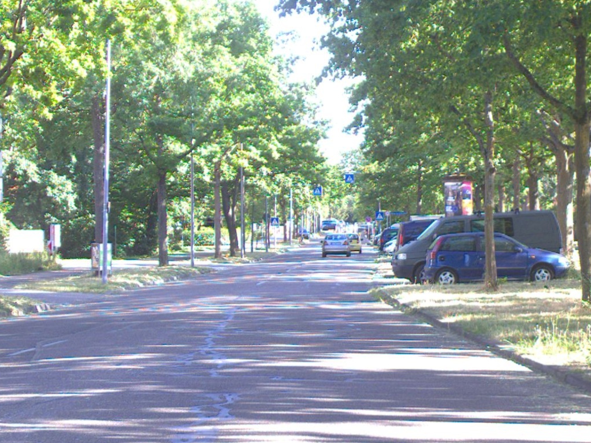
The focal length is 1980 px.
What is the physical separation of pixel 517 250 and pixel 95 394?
33188mm

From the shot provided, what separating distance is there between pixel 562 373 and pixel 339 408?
5093 mm

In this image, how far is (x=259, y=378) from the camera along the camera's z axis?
19.7 meters

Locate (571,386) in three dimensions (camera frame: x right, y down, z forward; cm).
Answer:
(273, 162, 1955)

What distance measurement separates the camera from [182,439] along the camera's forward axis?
1424cm

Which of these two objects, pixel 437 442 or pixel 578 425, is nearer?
pixel 437 442

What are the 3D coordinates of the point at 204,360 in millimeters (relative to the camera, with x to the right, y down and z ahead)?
(-1033, 1583, 22605)

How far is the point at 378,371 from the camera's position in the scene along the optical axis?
21.3 meters

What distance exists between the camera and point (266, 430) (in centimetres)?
1479

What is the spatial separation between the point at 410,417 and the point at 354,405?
1.20 meters

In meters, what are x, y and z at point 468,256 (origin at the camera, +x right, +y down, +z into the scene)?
(4.41, 0.90, 50.58)

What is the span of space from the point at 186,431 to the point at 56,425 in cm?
116

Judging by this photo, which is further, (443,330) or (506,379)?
(443,330)

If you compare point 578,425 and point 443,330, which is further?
point 443,330

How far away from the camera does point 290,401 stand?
17.3 meters

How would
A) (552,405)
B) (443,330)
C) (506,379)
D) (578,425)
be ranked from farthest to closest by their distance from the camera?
1. (443,330)
2. (506,379)
3. (552,405)
4. (578,425)

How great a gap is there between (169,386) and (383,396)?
7.29 ft

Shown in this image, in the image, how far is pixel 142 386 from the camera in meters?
19.0

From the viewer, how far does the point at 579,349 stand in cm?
2372

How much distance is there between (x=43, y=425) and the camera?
15.3 m

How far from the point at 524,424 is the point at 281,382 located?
4461 mm

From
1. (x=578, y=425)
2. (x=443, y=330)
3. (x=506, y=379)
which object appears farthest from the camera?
(x=443, y=330)

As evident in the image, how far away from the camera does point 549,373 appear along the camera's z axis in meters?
21.1
